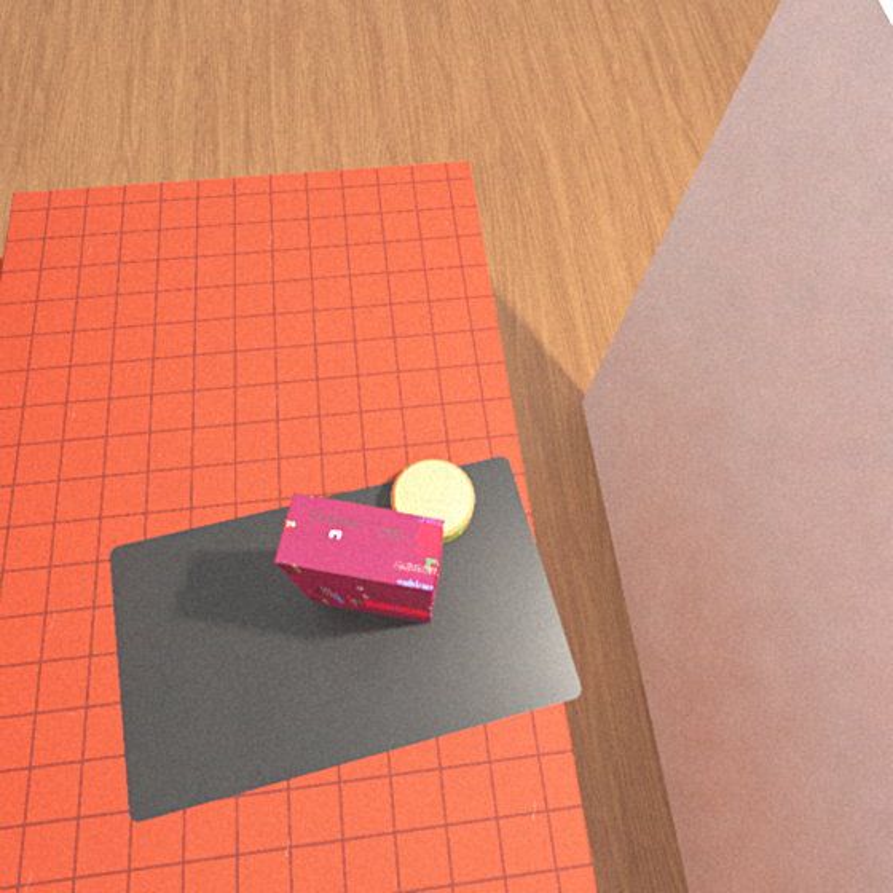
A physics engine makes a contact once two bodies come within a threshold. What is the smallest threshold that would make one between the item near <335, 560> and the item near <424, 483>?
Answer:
0.9 inches.
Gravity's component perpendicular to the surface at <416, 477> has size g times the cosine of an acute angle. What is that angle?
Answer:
1 deg.
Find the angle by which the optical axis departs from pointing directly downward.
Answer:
22 deg.
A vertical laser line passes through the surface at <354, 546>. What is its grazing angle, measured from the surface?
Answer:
90 deg.
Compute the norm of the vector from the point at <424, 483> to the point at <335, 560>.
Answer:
7.8 inches.
